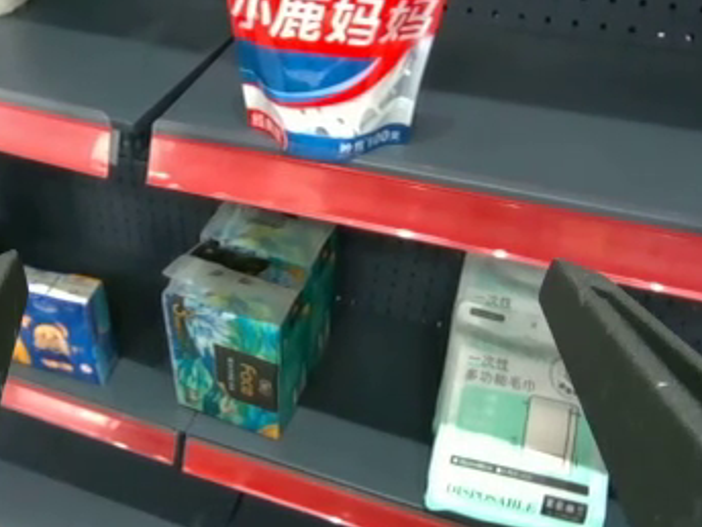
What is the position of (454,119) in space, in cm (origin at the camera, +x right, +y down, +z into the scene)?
(7.8, -11.1, 55.2)

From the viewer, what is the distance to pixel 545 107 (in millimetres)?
583

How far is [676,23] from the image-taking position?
686mm

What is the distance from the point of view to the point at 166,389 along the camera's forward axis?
77.5 centimetres

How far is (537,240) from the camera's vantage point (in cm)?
47.6

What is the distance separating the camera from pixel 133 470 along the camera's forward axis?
104.5 centimetres

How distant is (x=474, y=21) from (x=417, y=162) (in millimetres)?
288

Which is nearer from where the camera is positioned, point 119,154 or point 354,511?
point 119,154

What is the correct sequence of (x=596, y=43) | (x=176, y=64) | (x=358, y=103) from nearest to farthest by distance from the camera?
(x=358, y=103)
(x=176, y=64)
(x=596, y=43)

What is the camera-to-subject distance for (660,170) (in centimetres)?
51.6

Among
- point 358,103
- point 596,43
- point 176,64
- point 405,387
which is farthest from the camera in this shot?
point 405,387

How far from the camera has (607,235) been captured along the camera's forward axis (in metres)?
0.469

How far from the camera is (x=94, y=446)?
3.497 ft

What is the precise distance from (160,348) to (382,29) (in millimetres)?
523

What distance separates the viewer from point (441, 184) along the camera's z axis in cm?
48.0

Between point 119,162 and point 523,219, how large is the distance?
11.63 inches

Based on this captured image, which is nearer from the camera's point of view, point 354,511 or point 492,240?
point 492,240

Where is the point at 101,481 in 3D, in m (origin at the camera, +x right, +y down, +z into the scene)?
(-0.402, 0.353, 1.016)

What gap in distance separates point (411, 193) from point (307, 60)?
11.4cm

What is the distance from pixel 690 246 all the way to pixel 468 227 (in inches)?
5.27

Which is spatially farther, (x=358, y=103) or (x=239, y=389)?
(x=239, y=389)

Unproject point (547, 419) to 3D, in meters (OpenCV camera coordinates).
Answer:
(0.201, 0.164, 0.730)

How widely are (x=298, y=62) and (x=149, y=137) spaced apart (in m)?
0.137
